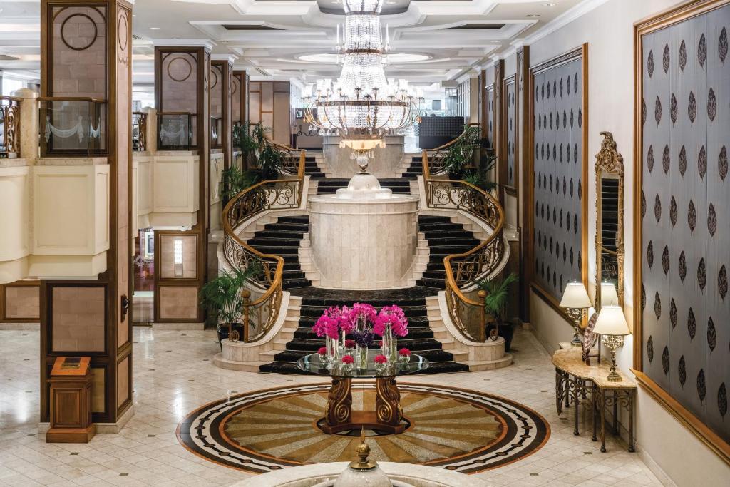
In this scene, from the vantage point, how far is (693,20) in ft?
23.6

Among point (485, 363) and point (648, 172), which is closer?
point (648, 172)

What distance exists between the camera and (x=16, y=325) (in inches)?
651

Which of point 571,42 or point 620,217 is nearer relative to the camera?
point 620,217

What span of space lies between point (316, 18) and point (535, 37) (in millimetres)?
3785

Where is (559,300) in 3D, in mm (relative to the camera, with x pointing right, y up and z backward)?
(2842, -834, -12961)

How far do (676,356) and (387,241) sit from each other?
7.66 metres

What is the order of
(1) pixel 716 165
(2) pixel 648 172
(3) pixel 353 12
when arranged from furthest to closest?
(3) pixel 353 12, (2) pixel 648 172, (1) pixel 716 165

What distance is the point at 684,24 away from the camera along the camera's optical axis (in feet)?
24.3

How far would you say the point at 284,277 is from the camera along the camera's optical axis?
597 inches

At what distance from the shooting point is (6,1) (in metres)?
11.2

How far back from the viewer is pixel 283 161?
67.8ft

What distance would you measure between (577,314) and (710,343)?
3.80m

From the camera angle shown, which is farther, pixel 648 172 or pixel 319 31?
pixel 319 31

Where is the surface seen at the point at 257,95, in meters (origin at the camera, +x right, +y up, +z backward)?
(-3.20, 4.40, -26.39)

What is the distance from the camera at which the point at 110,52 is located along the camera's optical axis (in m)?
9.48

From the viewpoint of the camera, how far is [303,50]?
57.3ft

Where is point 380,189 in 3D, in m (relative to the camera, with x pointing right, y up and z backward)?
(0.27, 0.95, -15.59)

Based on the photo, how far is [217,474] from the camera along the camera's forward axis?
8.48 meters

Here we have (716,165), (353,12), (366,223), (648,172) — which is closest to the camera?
(716,165)

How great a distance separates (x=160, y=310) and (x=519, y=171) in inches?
276

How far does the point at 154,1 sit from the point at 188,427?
5441 mm

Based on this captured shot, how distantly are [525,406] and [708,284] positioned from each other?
4337 millimetres
